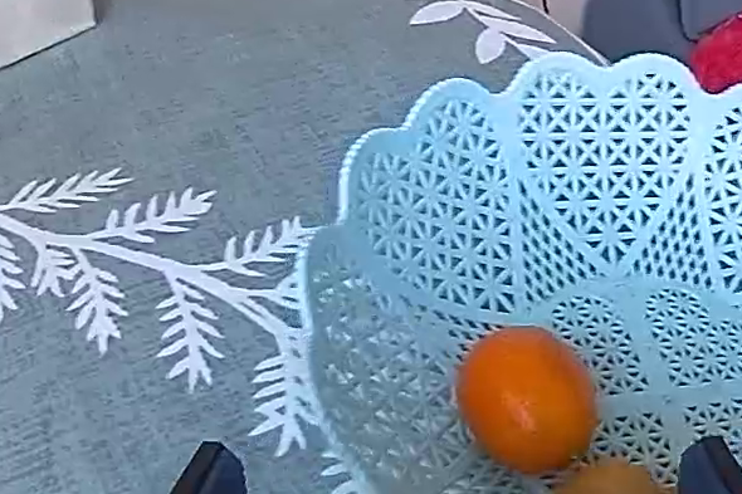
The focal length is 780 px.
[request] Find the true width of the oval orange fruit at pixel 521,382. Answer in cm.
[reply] I'd estimate 3.4cm.
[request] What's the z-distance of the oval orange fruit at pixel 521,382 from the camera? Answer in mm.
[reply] Roughly 195mm from the viewpoint.
